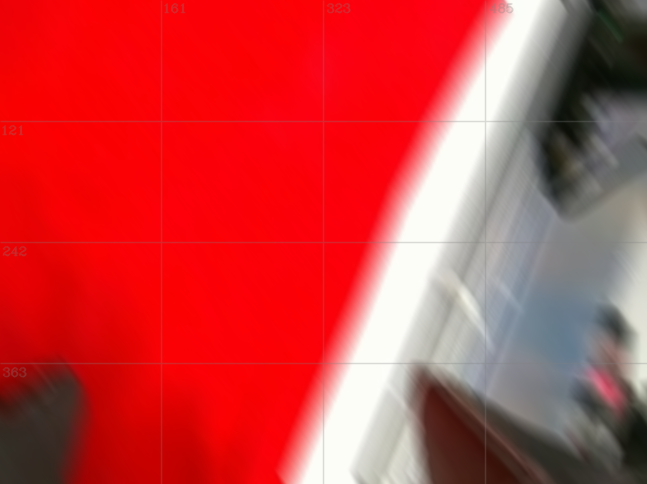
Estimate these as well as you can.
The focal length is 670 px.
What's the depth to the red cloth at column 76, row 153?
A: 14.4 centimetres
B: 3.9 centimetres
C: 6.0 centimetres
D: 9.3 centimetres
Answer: A
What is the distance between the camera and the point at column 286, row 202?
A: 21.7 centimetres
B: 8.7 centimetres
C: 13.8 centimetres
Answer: A
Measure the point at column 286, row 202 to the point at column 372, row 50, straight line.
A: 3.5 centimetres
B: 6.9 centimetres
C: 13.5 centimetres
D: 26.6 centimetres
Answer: B
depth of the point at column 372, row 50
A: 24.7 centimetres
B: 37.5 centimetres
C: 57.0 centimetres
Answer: A
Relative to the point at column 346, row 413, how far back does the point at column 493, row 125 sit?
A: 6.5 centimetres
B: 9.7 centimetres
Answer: B
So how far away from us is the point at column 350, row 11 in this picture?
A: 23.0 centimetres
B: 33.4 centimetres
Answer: A
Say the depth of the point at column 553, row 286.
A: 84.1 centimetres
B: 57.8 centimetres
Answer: B
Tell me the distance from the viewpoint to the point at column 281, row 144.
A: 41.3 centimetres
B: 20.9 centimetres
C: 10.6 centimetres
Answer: B
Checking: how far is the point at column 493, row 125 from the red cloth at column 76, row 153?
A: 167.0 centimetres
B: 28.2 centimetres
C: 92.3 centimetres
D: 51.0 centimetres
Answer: B
